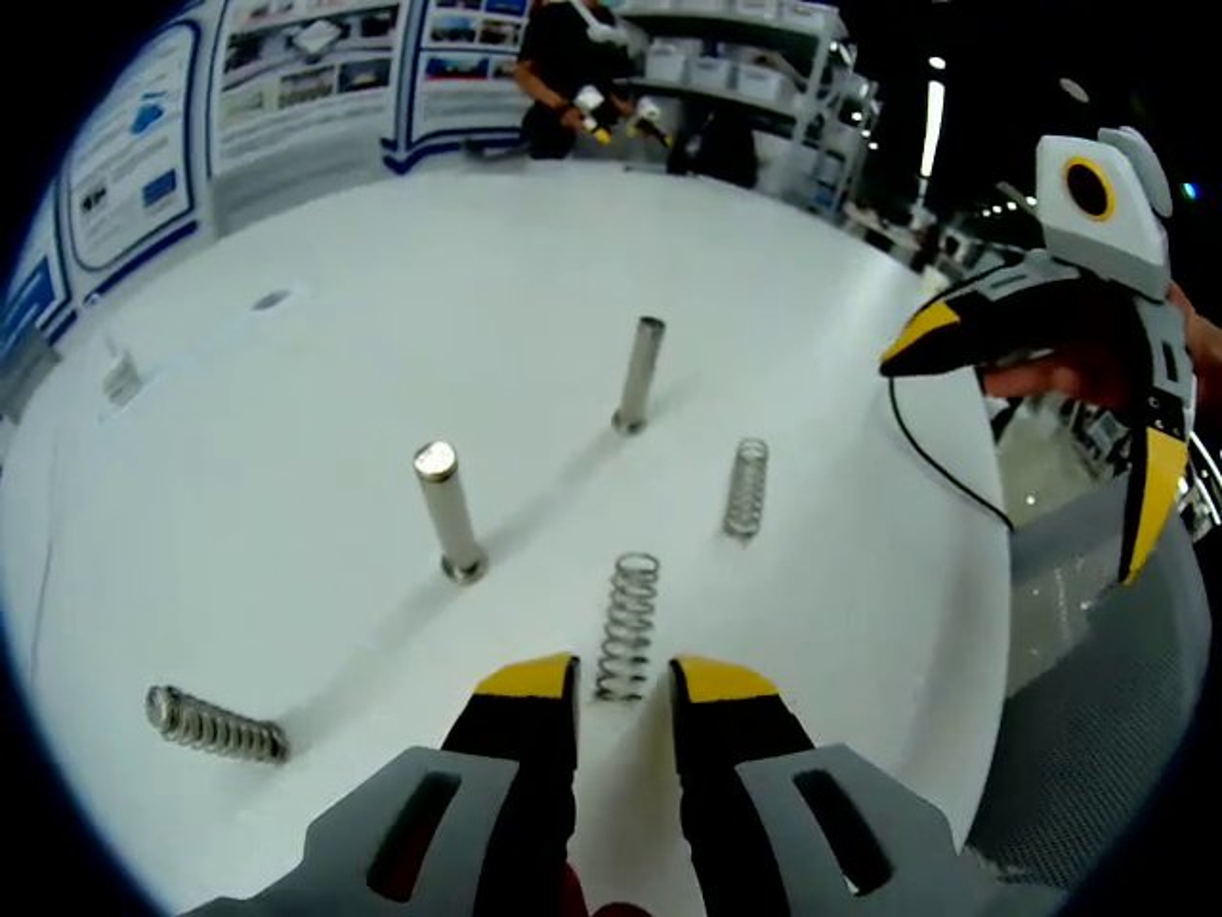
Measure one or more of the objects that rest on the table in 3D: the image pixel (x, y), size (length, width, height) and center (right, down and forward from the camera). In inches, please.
metal pin: [436, 469]; [0.5, 0.5, 2.2]; [-1.9, 0.8, 4.5] in

